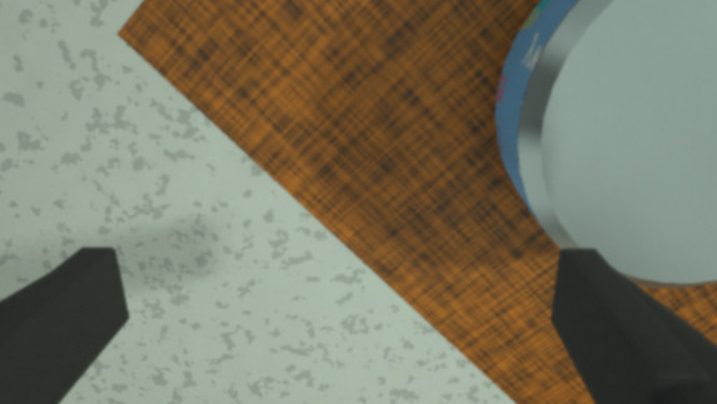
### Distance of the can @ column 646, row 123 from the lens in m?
About 0.109 metres.

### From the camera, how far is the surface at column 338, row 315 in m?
It's 0.175 metres away.

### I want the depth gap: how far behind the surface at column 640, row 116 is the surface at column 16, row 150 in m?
The surface at column 16, row 150 is 0.049 metres farther back.

